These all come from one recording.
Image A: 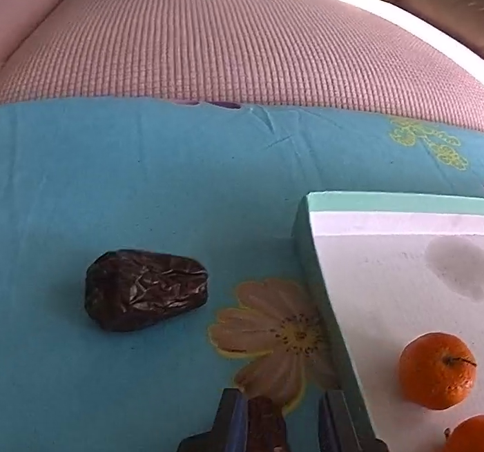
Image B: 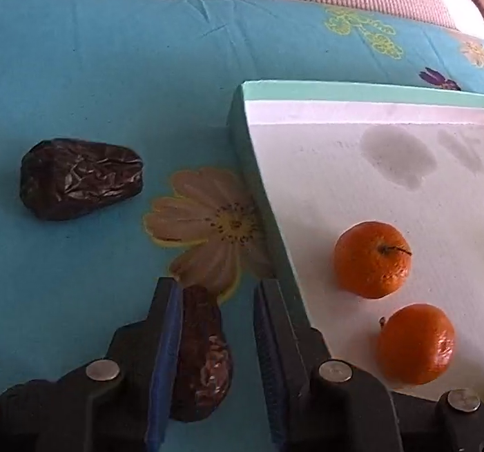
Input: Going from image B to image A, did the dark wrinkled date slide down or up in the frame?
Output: down
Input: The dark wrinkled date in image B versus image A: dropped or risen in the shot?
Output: risen
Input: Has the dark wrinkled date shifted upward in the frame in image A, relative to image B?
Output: no
